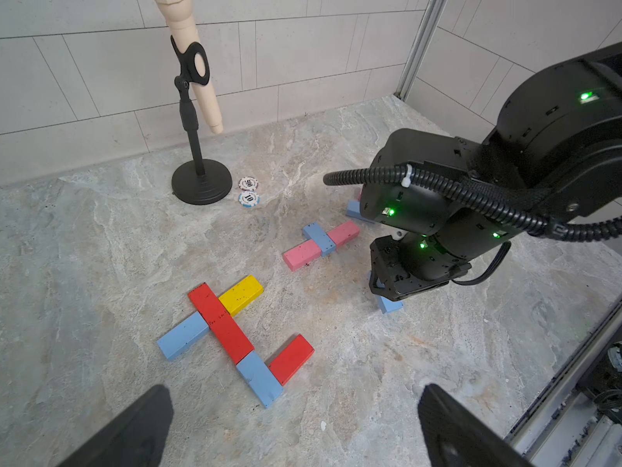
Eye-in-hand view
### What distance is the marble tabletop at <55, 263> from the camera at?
It's 37.6 cm away.

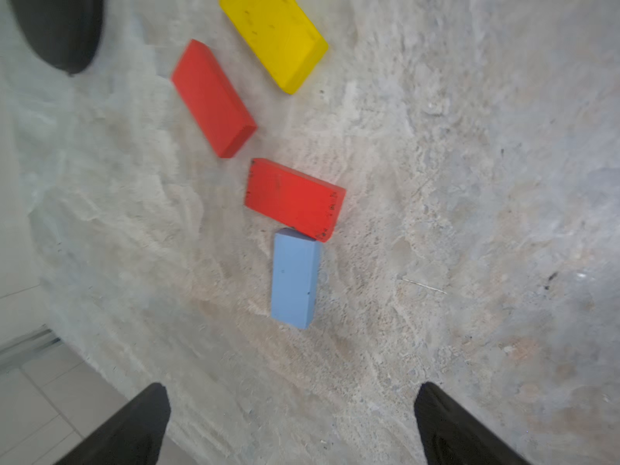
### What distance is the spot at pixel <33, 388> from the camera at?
It's 35.2 cm away.

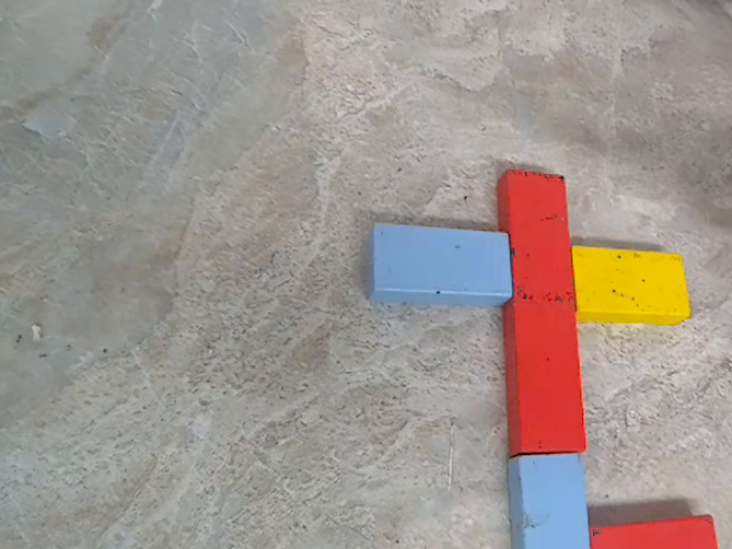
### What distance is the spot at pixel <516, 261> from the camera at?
It's 31.5 cm away.

